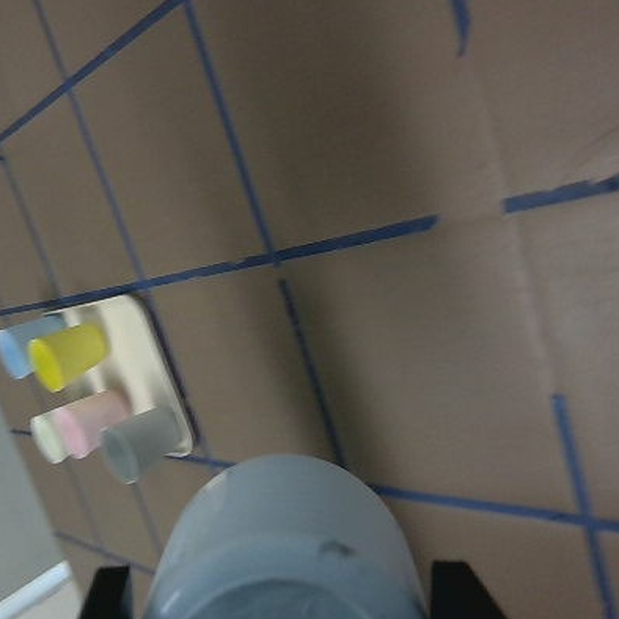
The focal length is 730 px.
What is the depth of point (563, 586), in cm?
56.9
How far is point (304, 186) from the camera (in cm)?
60.7
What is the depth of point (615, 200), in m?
0.425
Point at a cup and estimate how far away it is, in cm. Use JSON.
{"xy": [140, 439], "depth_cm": 88.4}
